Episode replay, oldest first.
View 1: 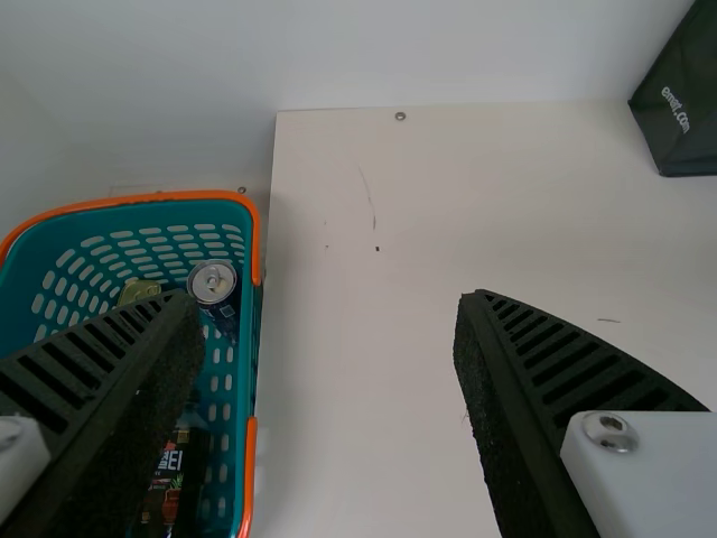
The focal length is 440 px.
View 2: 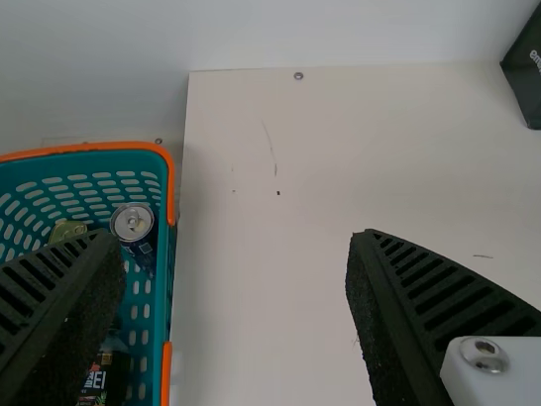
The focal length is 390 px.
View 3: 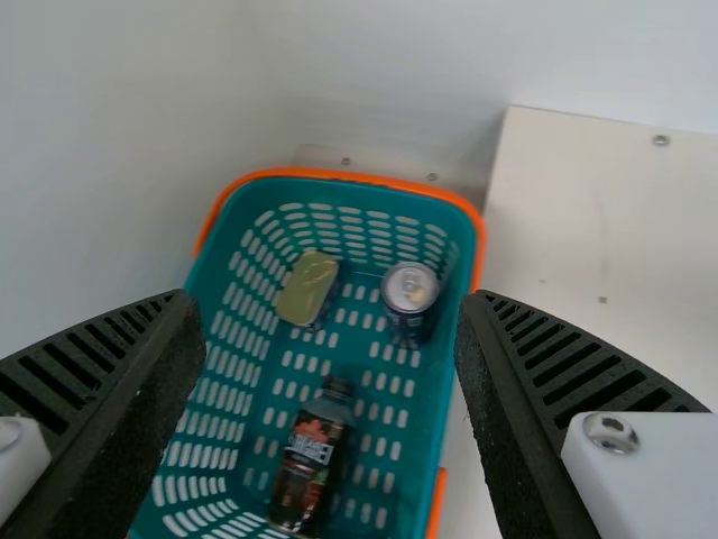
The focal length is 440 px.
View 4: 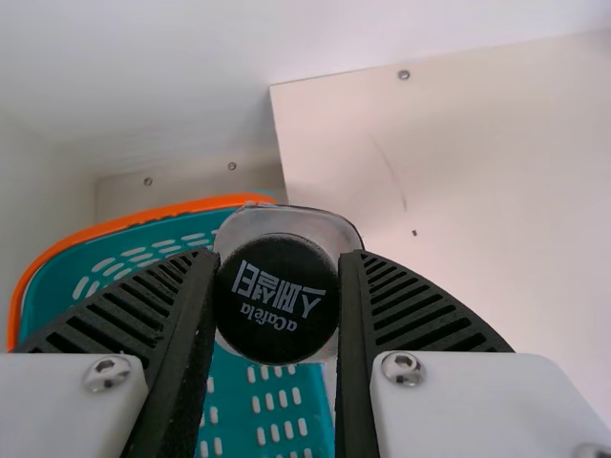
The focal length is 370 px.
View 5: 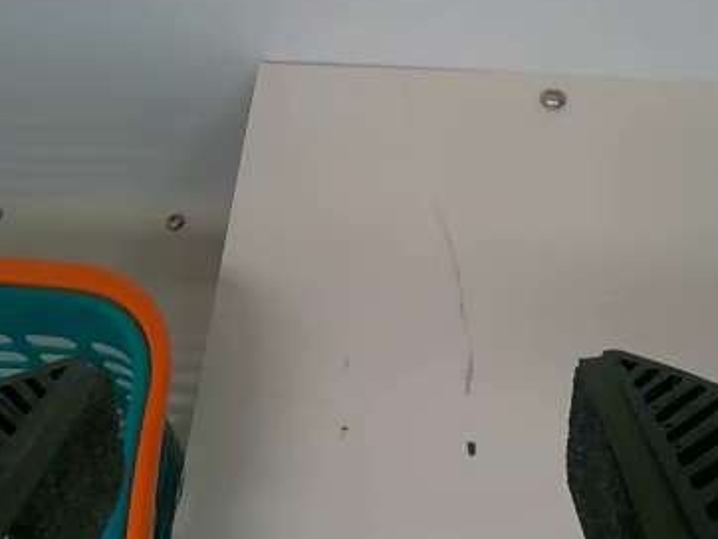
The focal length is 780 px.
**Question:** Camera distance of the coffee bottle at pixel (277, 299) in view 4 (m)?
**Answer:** Roughly 0.111 m.

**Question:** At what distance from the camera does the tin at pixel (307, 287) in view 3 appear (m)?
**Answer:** The depth is 0.560 m.

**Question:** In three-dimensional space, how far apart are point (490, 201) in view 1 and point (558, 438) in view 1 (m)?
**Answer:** About 0.484 m.

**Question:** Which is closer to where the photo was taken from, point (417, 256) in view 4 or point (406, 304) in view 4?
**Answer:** Point (406, 304) in view 4 is closer to the camera.

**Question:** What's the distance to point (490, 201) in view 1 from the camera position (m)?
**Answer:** Roughly 0.527 m from the viewpoint.

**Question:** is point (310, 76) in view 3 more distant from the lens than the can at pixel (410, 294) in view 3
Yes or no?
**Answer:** yes

